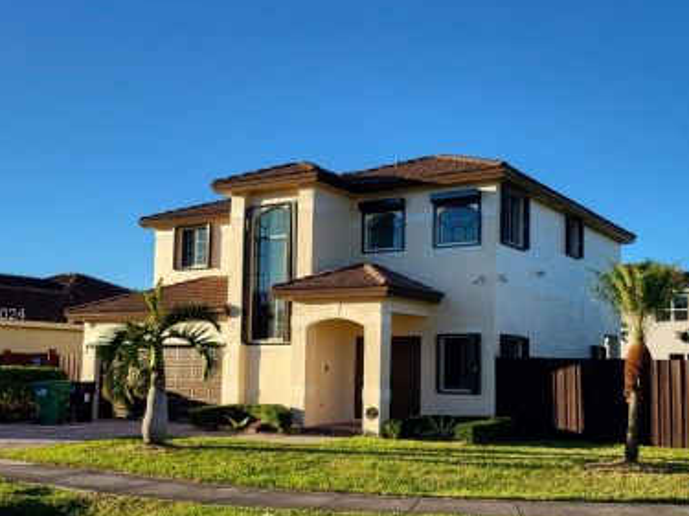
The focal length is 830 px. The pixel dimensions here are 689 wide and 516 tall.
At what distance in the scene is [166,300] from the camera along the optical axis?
2402 cm

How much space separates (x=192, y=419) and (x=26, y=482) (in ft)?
29.0

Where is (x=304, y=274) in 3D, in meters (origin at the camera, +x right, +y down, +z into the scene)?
(-1.05, 0.45, 21.68)

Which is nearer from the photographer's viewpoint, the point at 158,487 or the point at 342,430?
the point at 158,487

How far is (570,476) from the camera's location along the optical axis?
43.7 ft

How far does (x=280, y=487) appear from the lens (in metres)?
12.1

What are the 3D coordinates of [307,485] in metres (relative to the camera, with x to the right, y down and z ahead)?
(-0.55, 3.40, 12.14)

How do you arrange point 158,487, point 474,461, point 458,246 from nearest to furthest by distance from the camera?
point 158,487
point 474,461
point 458,246

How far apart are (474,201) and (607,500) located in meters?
10.8

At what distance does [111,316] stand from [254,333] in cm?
595

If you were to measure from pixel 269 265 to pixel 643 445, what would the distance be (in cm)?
1066

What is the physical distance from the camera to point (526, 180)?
835 inches

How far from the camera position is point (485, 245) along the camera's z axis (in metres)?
20.5

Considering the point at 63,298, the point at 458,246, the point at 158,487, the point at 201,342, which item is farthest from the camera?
the point at 63,298

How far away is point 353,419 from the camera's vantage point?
72.5 ft

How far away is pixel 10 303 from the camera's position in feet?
112

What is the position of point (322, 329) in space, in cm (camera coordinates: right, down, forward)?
(-57, 188, 2151)

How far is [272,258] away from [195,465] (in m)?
9.21

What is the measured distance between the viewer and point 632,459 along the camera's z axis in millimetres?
14567

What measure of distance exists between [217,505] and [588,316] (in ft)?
58.4

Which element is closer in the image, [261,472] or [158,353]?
[261,472]

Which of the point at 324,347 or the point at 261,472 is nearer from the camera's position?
the point at 261,472

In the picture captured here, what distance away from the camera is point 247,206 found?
75.6 feet
